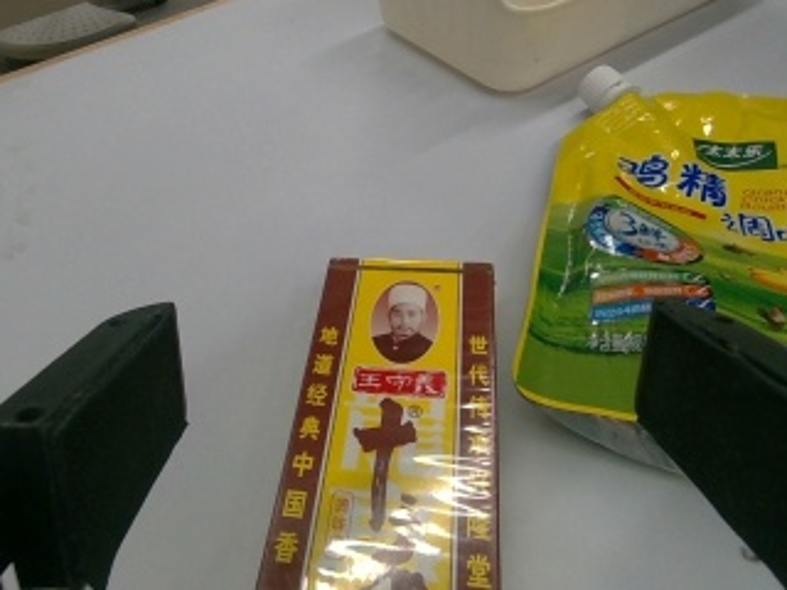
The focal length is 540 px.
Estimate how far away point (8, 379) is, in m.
0.20
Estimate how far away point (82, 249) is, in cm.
24.5
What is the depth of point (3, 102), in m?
0.34
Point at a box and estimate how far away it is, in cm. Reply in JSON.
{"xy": [384, 522], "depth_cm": 13.5}
